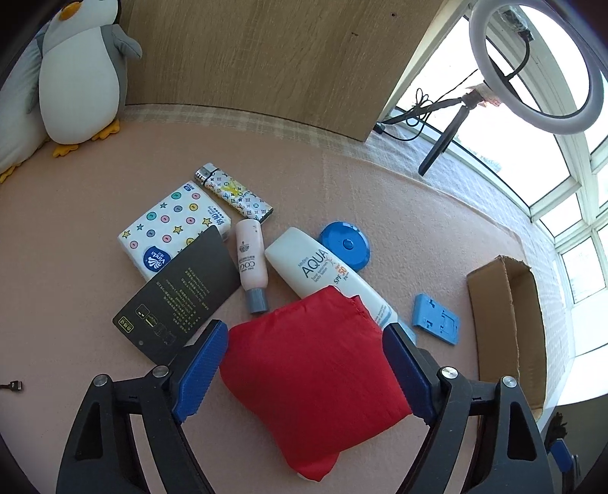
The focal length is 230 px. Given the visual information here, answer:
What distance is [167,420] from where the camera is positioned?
0.151 ft

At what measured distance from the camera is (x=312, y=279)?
0.162 metres

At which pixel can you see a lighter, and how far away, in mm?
[236,193], 190 mm

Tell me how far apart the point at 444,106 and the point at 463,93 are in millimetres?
52

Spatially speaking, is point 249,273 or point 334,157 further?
point 334,157

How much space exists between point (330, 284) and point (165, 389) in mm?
125

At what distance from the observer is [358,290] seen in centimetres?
16.9

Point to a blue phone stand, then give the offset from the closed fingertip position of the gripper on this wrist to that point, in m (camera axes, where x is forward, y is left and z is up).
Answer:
(436, 319), offset (0.083, -0.139, -0.028)

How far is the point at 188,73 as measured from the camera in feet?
0.654

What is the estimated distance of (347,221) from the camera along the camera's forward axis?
0.233 metres

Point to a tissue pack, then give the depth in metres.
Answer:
[171,224], 0.142 metres

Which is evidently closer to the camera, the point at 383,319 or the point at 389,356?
the point at 389,356

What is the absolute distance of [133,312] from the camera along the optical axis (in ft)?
0.378

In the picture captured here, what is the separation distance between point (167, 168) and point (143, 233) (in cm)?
9.6

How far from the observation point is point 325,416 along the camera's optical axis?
10.9 cm

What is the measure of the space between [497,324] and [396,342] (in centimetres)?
22.3

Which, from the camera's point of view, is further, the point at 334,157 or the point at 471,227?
the point at 471,227

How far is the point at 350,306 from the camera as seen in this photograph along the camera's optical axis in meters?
0.140

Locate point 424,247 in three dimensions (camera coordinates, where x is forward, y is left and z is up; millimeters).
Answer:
(260, -145, 15)

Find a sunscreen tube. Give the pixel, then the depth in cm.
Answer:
(323, 269), 16.7 cm

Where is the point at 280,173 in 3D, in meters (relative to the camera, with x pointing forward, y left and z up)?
(0.231, 0.026, 0.090)

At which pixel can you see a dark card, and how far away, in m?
(182, 296), 0.139 m

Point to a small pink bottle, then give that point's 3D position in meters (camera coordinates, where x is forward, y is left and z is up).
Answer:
(250,262), at (0.162, 0.039, -0.002)
